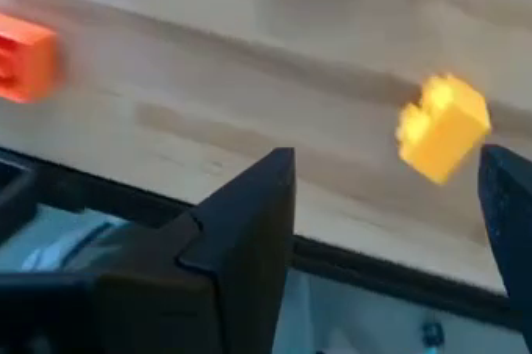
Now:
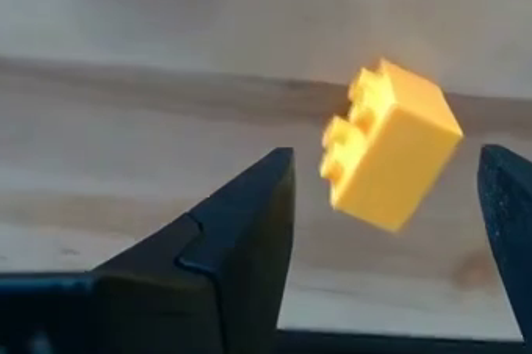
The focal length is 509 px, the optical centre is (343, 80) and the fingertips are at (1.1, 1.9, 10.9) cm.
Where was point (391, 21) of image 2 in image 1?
[459, 48]
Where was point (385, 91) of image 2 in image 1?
[446, 92]
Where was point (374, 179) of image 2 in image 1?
[430, 146]
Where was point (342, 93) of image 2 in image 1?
[417, 89]
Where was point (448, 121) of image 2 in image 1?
[484, 119]
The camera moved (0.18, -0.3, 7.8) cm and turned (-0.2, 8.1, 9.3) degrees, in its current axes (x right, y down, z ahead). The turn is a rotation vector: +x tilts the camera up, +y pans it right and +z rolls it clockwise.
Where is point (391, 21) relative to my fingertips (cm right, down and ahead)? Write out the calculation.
In image 1: (459, 48)
Lens distortion: small
Without the rotation = (459, 48) rotated by (0.2, -8.1, -9.3) degrees = (379, 35)
Disparity in y = 35 - 21 = 14 px
Pixels from centre = 35 - 80 = -45 px
Depth = (focal length * move down - pixels from centre * move ahead) / disparity = (509 * (-0.3) - (-45) * 7.8) / 14 = (-152.7 - (-351)) / 14 = 198.3 / 14 = 14.2 cm
Right of the camera = (x - centre x) * depth / focal length = (391 - 343) * 14.2 / 509 = 1.3 cm
Down from the camera = (y - centre y) * depth / focal length = (21 - 80) * 14.2 / 509 = -1.6 cm
From the fingertips = (right, down, depth) - fingertips = (1.3, -1.6, 14.2) - (1.1, 1.9, 10.9) = (0.2, -3.5, 3.3) cm
Would closing now pinch that exact spot? no
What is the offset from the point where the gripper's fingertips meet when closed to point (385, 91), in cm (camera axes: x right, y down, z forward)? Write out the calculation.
In image 1: (446, 92)
Lens distortion: small
Without the rotation = (446, 92) rotated by (0.2, -8.1, -9.3) degrees = (373, 79)
Disparity in x = 373 - 385 = -12 px
Pixels from centre = 373 - 343 = 30 px
Depth = (focal length * move right - pixels from centre * move ahead) / disparity = (509 * 0.18 - 30 * 7.8) / (-12) = (91.62 - 234) / (-12) = -142.38 / (-12) = 11.9 cm
Right of the camera = (x - centre x) * depth / focal length = (385 - 343) * 11.9 / 509 = 1.0 cm
Down from the camera = (y - centre y) * depth / focal length = (91 - 80) * 11.9 / 509 = 0.3 cm
From the fingertips = (right, down, depth) - fingertips = (1.0, 0.3, 11.9) - (1.1, 1.9, 10.9) = (-0.1, -1.6, 1.0) cm
Would closing now pinch that exact spot? maybe
